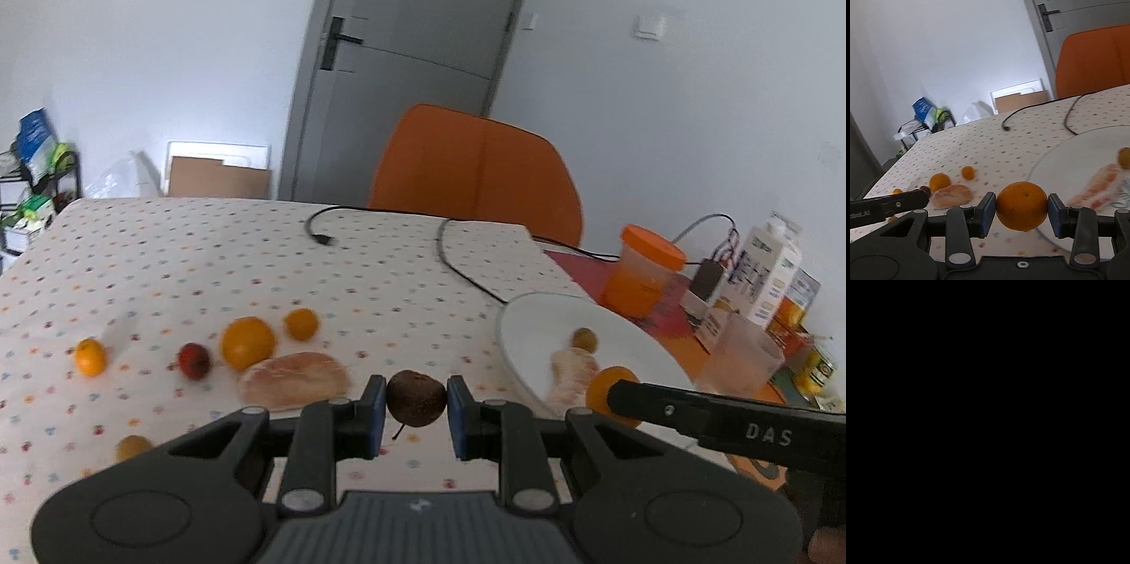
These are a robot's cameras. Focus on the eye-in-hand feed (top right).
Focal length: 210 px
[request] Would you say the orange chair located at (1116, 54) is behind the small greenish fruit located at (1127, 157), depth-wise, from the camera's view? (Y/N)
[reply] Y
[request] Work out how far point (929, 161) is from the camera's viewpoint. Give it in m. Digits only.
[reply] 0.519
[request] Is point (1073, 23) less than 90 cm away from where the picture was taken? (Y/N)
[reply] N
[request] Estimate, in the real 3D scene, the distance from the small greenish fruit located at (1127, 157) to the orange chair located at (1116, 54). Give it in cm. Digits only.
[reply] 54.5
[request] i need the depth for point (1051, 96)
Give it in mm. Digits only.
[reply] 1709
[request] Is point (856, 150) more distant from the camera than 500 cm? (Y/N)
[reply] N
